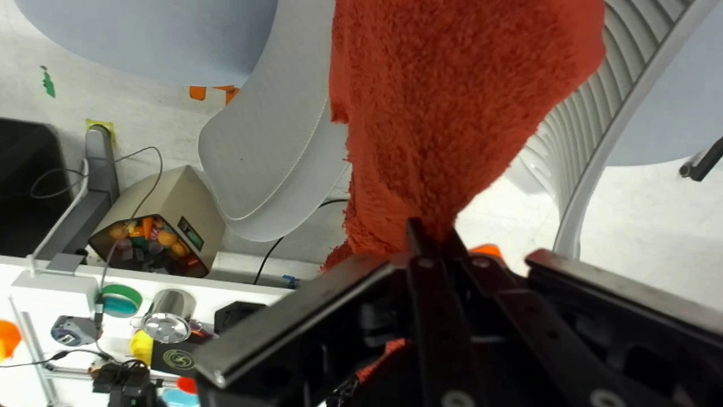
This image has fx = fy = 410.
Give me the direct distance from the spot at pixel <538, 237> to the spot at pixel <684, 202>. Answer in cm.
52.0cm

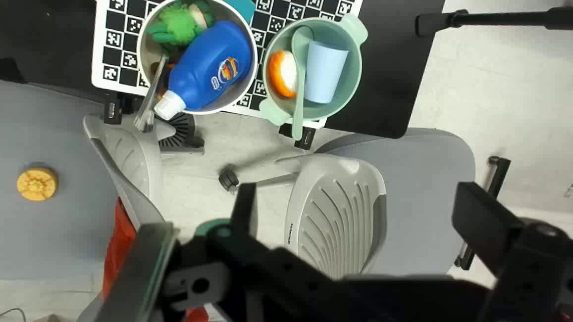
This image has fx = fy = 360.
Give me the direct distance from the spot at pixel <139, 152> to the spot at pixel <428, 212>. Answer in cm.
71.1cm

